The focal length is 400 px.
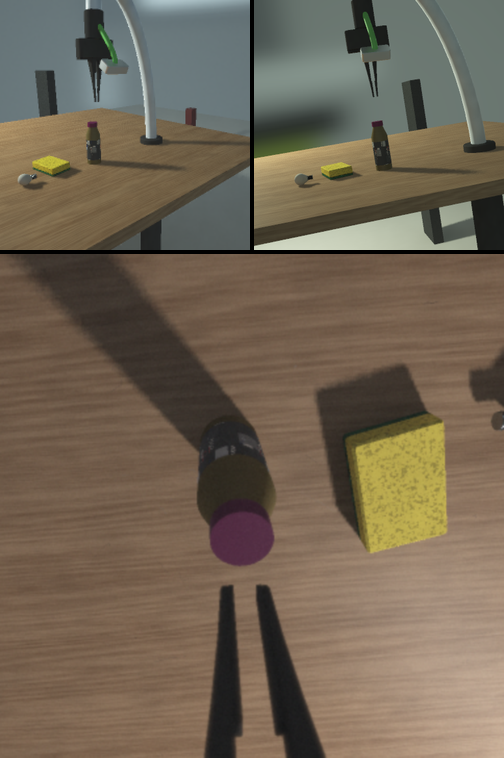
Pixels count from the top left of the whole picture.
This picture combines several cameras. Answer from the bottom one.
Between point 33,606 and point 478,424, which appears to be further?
point 33,606

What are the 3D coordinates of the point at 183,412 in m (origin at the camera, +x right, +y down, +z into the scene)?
(-0.050, -0.068, 0.282)

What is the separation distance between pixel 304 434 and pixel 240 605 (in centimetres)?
17.3

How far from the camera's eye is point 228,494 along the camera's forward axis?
0.193m

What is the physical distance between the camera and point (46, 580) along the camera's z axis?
0.341 m

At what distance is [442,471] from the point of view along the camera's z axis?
29.8 centimetres

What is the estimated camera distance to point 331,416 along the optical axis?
0.295 m

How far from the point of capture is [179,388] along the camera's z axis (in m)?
0.274

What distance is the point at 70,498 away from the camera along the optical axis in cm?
30.6

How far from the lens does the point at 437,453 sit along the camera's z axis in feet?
0.954

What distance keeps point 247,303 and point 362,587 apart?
0.264 meters

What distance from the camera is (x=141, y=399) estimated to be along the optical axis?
275 millimetres

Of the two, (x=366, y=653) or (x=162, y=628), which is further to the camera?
(x=366, y=653)

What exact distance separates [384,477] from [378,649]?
0.214 meters

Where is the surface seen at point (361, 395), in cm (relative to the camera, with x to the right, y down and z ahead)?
(7.8, -8.0, 29.0)

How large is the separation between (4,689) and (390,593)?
0.409m
